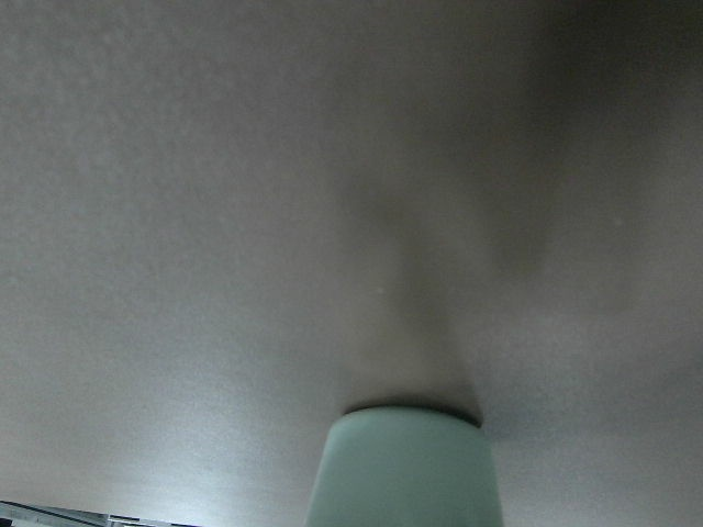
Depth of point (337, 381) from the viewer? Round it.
Approx. 16 centimeters.
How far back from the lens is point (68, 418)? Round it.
Approx. 24 centimeters.
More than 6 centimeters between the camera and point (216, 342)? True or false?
True.
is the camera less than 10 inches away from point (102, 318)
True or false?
True.
